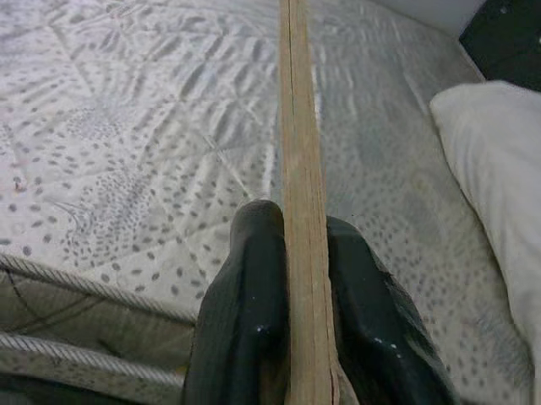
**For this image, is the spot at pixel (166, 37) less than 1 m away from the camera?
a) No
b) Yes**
b

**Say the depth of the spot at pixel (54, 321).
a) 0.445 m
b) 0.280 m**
b

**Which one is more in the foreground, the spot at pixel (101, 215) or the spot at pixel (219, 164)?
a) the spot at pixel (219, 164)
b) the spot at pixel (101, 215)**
b

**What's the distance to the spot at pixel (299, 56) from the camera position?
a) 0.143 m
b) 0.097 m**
b

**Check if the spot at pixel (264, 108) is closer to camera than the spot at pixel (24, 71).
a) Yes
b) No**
b

